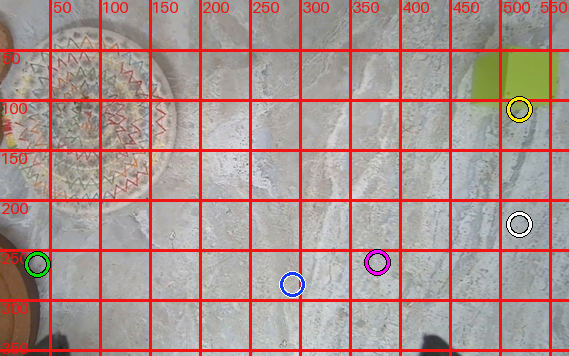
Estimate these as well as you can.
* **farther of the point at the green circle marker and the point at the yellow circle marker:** point at the yellow circle marker
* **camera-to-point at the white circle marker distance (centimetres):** 27.1
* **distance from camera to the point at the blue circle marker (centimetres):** 24.7
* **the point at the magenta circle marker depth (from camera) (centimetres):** 25.6
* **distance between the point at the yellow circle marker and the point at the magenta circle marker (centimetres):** 13.7
